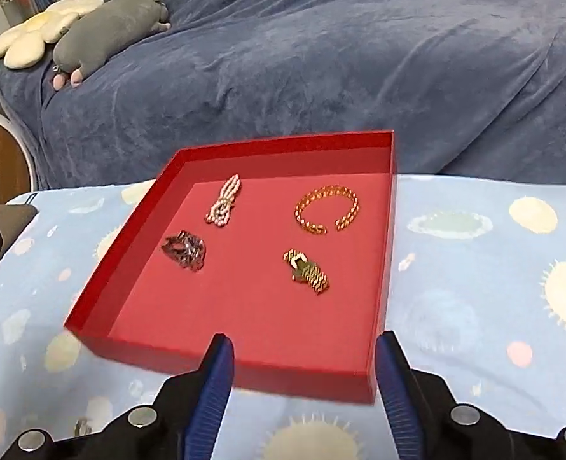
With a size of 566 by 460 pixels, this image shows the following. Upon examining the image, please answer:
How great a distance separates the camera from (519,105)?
24.53 inches

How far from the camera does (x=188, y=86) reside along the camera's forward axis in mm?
857

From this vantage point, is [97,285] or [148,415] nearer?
[148,415]

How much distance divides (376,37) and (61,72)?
3.255ft

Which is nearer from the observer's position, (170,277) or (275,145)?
(170,277)

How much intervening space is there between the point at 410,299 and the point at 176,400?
0.224 m

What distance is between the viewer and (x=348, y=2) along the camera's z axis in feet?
2.884

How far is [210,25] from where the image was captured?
1052mm

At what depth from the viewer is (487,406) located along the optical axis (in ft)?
0.658

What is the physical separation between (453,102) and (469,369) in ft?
1.954

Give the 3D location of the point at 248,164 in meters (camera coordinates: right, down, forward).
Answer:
(-0.037, -0.071, 0.418)

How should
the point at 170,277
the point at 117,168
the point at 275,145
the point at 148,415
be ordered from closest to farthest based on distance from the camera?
the point at 148,415 → the point at 170,277 → the point at 275,145 → the point at 117,168

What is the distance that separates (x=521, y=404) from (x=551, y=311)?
0.256 ft

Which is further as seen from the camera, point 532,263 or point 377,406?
point 532,263

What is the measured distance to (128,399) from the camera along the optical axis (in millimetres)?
268

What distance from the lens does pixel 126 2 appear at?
1067 millimetres

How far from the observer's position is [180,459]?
6.7 cm

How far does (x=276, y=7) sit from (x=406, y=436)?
1.144 m

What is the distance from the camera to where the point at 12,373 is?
1.017 feet

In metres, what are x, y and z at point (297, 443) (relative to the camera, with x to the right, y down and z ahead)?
(0.008, 0.133, 0.219)

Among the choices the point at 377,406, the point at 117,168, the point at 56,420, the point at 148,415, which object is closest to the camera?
the point at 148,415

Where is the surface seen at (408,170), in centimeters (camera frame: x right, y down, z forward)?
(25.4, -12.3, 76.2)

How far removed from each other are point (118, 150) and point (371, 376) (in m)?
1.007
